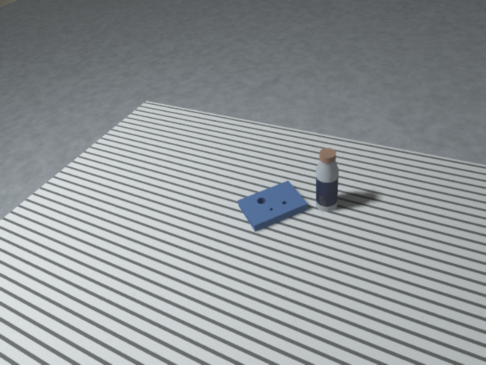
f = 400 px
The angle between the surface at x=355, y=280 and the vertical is 90°.
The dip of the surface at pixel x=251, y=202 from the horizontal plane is 0°.
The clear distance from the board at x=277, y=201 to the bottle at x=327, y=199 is 1.9 centimeters.
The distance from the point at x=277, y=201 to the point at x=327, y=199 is 10.0 centimeters.
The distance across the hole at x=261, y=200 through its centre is 1.8 centimeters.
